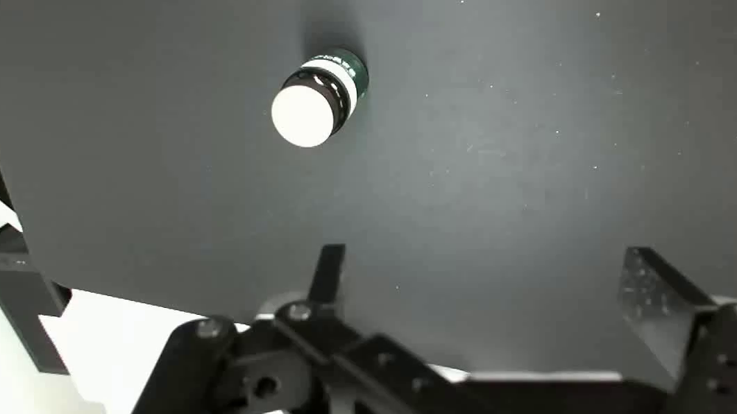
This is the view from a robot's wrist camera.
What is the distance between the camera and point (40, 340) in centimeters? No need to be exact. 145
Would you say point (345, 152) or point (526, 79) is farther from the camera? point (345, 152)
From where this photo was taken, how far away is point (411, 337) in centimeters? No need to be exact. 72
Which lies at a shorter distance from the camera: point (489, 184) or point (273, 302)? point (489, 184)
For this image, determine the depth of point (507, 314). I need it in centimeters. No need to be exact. 65
